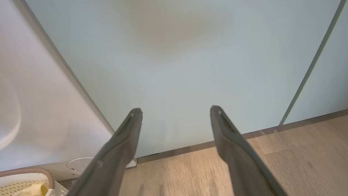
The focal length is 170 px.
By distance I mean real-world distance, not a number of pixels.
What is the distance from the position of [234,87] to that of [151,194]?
364 millimetres

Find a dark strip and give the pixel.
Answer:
[248, 134]

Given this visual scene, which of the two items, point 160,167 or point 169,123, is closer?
point 169,123

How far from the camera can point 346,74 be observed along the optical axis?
343 millimetres

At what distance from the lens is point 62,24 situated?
181mm

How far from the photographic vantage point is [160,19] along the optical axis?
0.197 meters

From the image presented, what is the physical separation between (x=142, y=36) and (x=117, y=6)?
44 mm

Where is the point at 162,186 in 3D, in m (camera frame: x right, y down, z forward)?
(-0.031, 0.247, 0.471)

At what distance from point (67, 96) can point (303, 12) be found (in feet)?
1.215

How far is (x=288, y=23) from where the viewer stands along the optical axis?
228 mm

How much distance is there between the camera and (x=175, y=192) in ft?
1.501

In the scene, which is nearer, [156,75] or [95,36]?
[95,36]

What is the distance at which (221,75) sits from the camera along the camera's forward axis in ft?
0.922

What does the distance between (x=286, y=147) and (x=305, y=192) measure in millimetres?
123

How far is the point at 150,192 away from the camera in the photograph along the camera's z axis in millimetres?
462

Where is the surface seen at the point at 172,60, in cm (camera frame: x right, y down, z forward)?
(-0.2, -5.4, 24.2)

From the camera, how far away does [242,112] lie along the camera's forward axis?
37.9 centimetres
